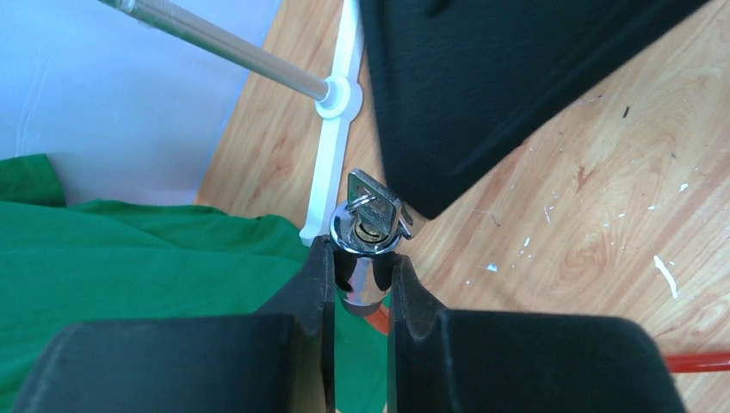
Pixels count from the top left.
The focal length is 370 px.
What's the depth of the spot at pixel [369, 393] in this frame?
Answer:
42.1 cm
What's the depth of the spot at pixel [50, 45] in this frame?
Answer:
41.3 cm
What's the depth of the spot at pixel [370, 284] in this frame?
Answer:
12.7 cm
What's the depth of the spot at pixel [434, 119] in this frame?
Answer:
6.1 cm
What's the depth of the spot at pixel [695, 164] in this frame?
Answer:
28.6 cm
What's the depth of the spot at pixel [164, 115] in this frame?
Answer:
54.2 cm
